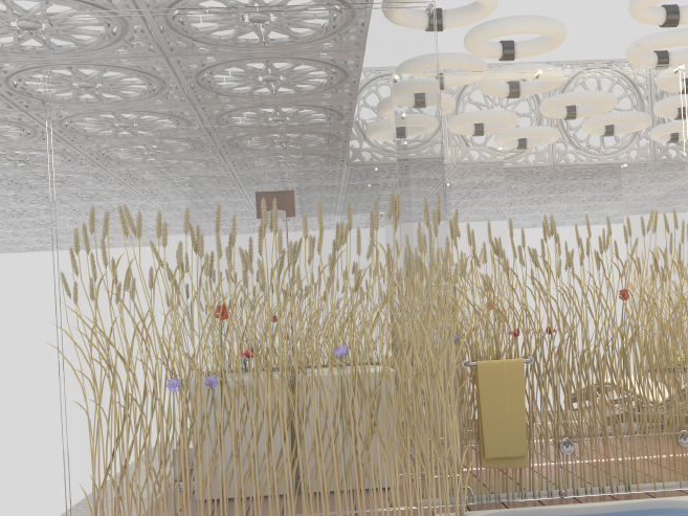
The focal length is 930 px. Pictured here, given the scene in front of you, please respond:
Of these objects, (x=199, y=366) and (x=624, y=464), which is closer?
(x=199, y=366)

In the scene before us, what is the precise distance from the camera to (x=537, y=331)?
218 inches

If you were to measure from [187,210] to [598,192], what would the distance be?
2628 mm

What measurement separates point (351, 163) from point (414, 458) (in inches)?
55.0

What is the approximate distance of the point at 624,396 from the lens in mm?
5535

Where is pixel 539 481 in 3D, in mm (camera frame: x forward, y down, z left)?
(5484, 1350, -1180)

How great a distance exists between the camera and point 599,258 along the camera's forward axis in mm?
5589

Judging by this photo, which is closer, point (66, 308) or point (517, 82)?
point (66, 308)

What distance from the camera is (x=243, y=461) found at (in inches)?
166

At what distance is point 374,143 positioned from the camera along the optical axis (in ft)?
14.2

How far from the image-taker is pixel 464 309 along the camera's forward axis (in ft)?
18.2

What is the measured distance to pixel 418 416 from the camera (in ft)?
13.9

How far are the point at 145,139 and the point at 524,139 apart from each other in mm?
2396

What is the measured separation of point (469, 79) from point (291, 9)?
1.62 meters

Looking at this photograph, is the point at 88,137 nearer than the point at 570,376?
Yes

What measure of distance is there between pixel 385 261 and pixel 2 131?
4.46 meters

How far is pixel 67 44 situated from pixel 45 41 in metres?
0.10

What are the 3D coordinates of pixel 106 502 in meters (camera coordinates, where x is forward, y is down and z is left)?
(4.19, 1.11, 1.07)

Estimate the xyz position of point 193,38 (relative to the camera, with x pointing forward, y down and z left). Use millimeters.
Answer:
(4350, -1002, 686)

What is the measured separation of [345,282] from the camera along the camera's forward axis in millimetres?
4288

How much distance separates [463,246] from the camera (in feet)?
18.3
